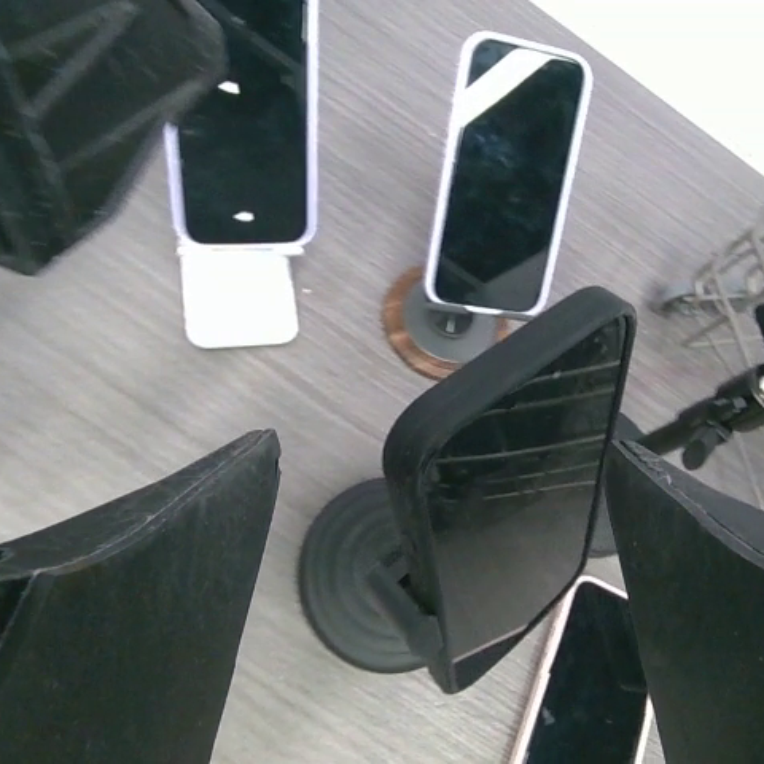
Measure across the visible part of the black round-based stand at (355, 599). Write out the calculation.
True size ≈ 9.7 cm
Endpoints: (336, 497), (368, 669)
Size in the image = √((368 - 336)² + (669 - 497)²) = 175 px
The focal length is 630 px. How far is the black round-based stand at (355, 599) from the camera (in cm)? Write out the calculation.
Depth = focal length · true size / size in the image = 630 · 9.7 / 175 = 34.9 cm
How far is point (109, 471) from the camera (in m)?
0.348
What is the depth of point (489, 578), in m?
0.179
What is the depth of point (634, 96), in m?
0.613
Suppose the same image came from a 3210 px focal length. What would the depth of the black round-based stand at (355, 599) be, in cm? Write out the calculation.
Depth = focal length · true size / size in the image = 3210 · 9.7 / 175 = 177.9 cm
